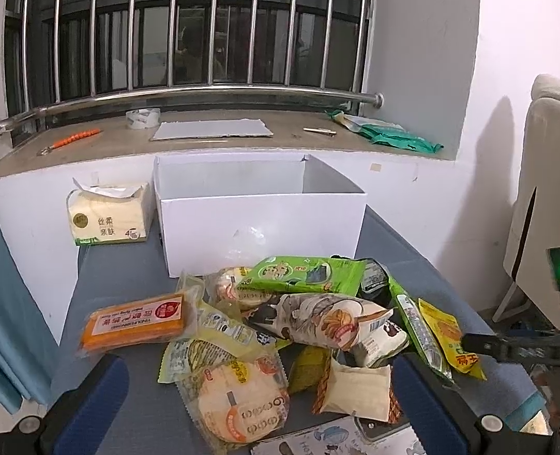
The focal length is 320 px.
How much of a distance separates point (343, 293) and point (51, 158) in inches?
24.90

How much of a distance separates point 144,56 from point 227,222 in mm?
772

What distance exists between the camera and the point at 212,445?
0.209m

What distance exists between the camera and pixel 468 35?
629mm

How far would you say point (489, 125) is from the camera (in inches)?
29.43

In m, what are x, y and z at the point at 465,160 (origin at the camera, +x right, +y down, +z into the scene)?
(0.524, -0.203, 0.781)

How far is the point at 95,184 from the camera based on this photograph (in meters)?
0.541

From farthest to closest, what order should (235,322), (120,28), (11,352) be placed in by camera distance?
(120,28) → (11,352) → (235,322)

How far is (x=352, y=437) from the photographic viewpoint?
0.229m

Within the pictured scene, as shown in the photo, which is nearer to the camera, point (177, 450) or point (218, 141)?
point (177, 450)

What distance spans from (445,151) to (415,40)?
39.4 centimetres

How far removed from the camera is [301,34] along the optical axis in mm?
931

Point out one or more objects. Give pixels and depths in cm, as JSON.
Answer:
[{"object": "green packet", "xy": [302, 275], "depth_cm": 36.3}, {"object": "grey-blue table", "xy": [145, 448], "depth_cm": 20.5}, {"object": "orange packet", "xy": [137, 321], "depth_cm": 29.7}, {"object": "yellow packet", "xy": [449, 339], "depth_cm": 31.7}, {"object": "open white box", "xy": [263, 215], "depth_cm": 40.9}]

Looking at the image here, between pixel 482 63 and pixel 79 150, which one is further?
pixel 482 63

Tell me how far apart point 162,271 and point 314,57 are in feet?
2.966

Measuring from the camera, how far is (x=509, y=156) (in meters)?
0.825

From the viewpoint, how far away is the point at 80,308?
342mm

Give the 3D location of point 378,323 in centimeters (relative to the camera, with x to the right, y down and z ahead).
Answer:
(9.0, 8.6, 27.0)
